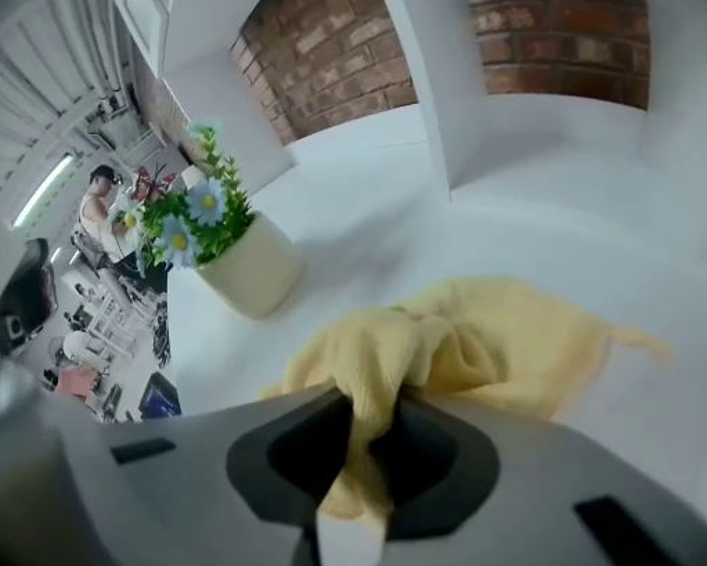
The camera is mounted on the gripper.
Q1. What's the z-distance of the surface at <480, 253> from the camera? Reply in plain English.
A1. The depth of the surface at <480, 253> is 15.8 cm.

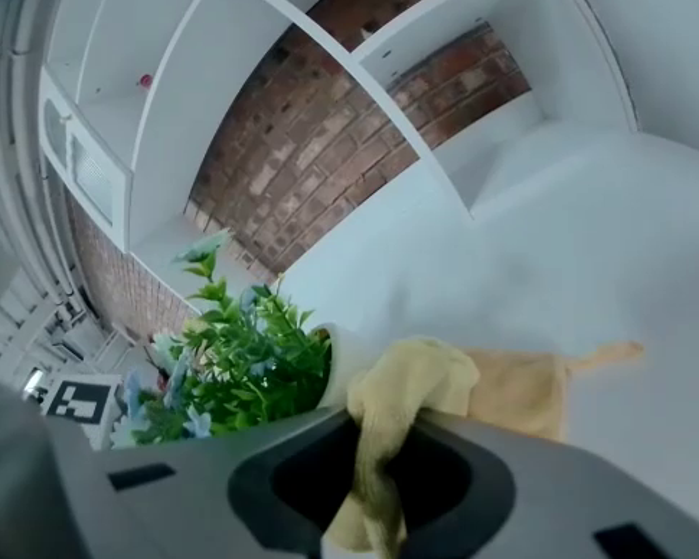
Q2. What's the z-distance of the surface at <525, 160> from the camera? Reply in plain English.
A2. The depth of the surface at <525, 160> is 25.4 cm.

